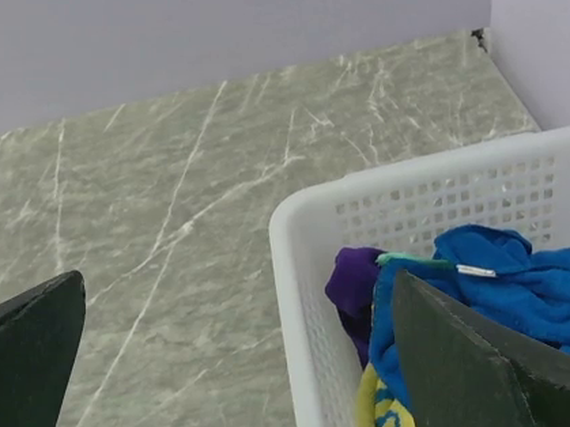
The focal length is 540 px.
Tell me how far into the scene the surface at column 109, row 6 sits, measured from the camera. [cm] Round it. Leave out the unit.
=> 66
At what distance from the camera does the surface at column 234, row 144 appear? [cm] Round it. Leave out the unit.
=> 63
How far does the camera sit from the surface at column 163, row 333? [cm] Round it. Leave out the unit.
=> 46
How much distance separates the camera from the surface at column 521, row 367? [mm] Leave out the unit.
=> 83
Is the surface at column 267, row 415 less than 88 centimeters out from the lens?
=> yes
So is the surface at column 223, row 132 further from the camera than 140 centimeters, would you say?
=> no
